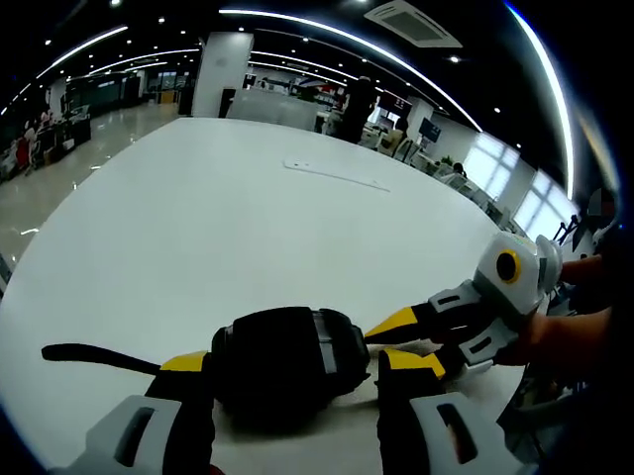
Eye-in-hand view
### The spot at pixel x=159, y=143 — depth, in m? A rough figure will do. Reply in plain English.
In camera coordinates, the spot at pixel x=159, y=143 has a depth of 0.40 metres.

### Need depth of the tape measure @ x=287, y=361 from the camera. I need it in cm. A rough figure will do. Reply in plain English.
The tape measure @ x=287, y=361 appears at a camera distance of 7 centimetres.

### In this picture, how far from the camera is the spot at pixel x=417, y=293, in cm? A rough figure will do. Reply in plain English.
From the lens, the spot at pixel x=417, y=293 is about 25 centimetres away.

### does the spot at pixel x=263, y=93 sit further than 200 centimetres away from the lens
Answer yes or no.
no

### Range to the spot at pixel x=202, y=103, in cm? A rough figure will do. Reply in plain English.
The spot at pixel x=202, y=103 sits 362 centimetres from the camera.

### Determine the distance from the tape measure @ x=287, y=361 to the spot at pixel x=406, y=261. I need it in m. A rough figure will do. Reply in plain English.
Straight-line distance, the tape measure @ x=287, y=361 to the spot at pixel x=406, y=261: 0.28 metres.

